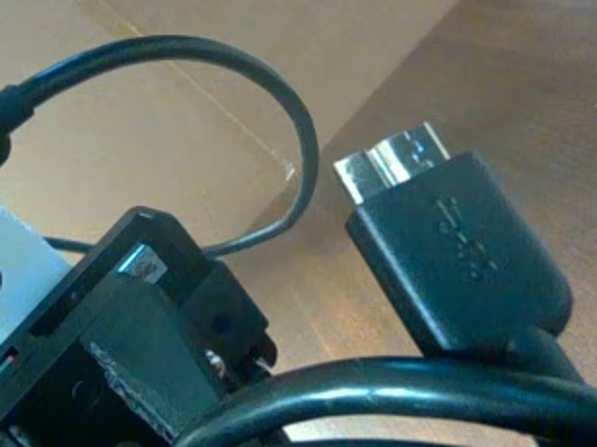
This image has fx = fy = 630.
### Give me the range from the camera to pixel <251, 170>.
96.2 cm

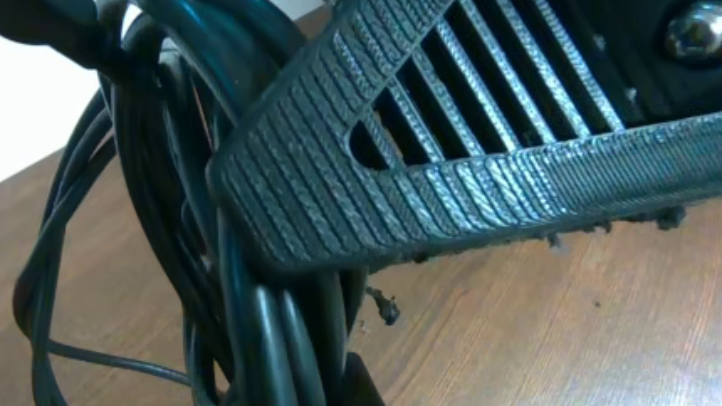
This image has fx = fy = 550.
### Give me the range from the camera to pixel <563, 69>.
7.0 cm

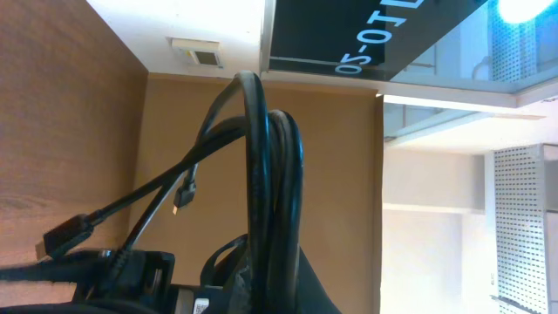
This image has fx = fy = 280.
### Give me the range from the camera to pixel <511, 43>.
102.1 cm

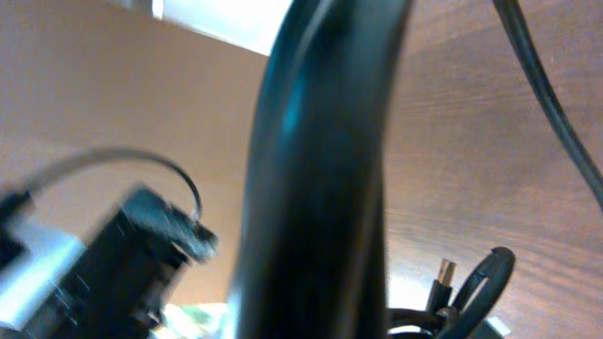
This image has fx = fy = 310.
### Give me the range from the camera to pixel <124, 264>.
19.2 cm

